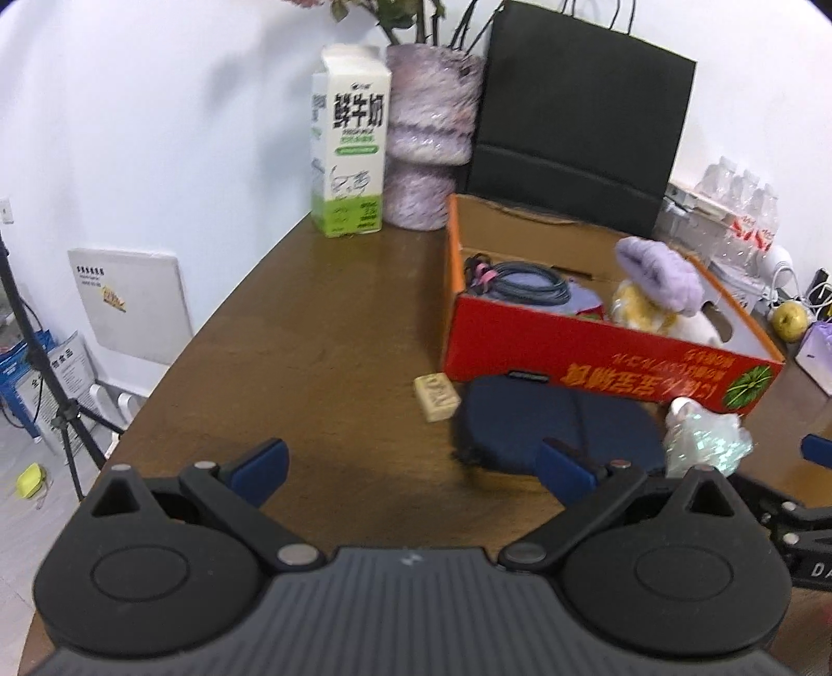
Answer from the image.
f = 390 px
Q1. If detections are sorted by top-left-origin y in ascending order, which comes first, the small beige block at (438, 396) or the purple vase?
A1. the purple vase

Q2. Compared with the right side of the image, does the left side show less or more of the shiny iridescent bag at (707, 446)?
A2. less

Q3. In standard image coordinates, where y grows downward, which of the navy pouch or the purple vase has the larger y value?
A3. the navy pouch

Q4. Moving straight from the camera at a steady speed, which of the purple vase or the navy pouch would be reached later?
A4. the purple vase

